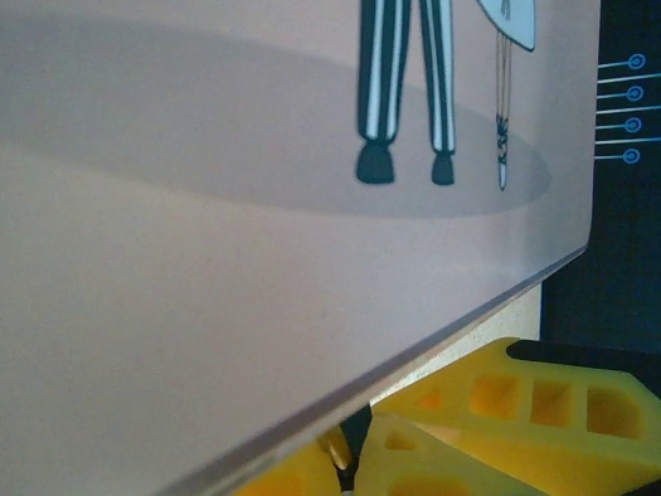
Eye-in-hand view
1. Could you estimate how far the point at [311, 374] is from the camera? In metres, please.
0.067
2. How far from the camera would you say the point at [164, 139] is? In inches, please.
1.9
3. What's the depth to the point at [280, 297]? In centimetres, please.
6.1
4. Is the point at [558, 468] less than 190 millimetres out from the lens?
Yes
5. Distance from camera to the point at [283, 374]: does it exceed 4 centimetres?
Yes
